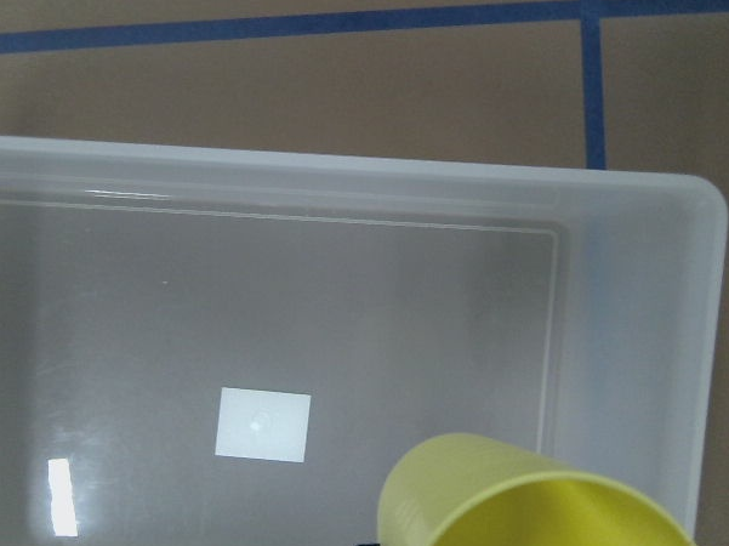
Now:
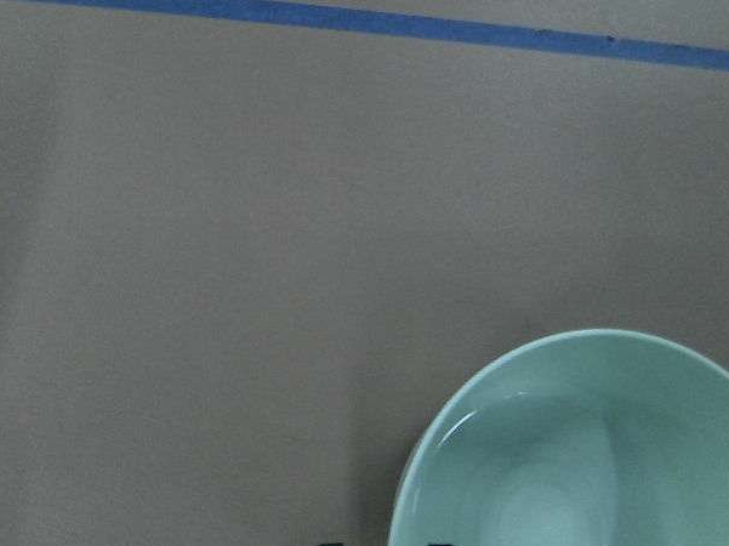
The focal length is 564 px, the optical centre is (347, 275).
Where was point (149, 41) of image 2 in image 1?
out of view
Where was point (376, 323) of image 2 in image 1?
out of view
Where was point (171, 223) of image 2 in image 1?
out of view
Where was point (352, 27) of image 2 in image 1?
out of view
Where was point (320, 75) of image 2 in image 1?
out of view
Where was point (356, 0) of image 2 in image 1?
out of view
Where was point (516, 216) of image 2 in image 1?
out of view
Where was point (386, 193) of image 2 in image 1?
out of view
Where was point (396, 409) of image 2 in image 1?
out of view
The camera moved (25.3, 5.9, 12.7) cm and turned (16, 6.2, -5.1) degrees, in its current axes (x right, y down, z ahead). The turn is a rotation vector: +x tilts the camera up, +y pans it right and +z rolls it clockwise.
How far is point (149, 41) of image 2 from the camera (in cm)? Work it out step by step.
Match in image 1: out of view, so can't triangulate
Depth ~ 19.9 cm
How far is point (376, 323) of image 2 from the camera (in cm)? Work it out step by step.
Match in image 1: out of view, so can't triangulate
Depth ~ 18.9 cm
